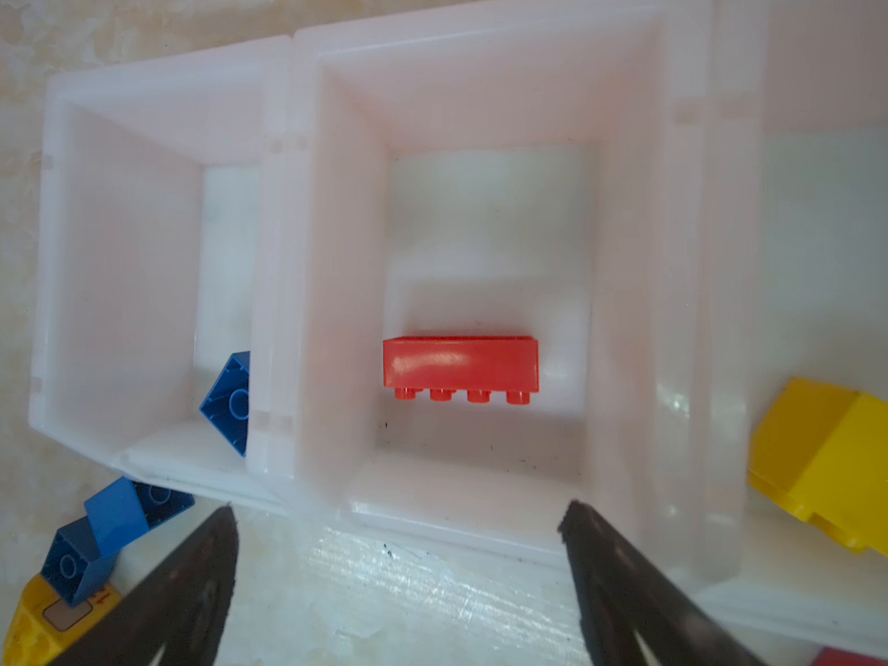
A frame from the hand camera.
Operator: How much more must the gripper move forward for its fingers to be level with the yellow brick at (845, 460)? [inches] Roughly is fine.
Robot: 1 in
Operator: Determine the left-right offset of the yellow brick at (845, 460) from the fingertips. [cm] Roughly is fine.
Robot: 14 cm to the right
